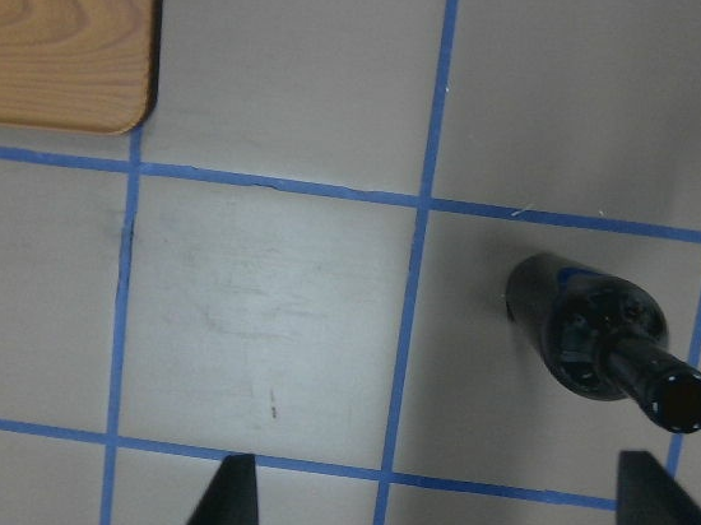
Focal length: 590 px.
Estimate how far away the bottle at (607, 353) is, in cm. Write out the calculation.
Physical size ≈ 6.7 cm
Edges: (591, 396), (635, 286)
Apparent size = √((635 - 591)² + (396 - 286)²) = 118 px
Distance from the camera = focal length × physical size / apparent size = 590 × 6.7 / 118 = 33.5 cm
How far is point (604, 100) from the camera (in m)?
0.468
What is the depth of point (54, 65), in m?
0.474
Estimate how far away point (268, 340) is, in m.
0.499
